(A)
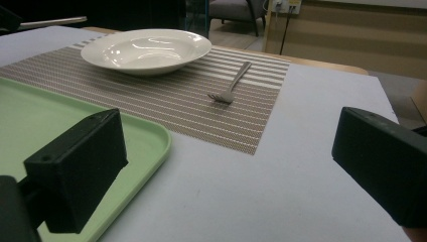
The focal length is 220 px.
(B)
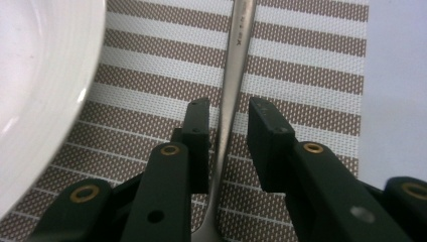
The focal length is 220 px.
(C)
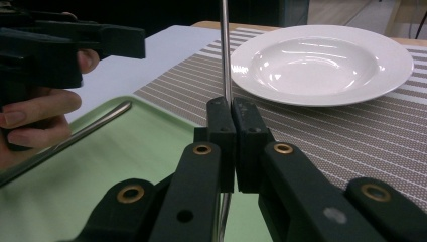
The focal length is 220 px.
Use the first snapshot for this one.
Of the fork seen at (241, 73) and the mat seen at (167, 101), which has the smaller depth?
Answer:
The mat
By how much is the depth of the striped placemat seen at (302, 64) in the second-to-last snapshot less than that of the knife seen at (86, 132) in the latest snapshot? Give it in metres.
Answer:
0.163 m
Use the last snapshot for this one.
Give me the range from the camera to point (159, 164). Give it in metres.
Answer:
0.228 m
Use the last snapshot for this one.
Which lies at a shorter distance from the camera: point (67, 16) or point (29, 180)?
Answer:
Point (67, 16)
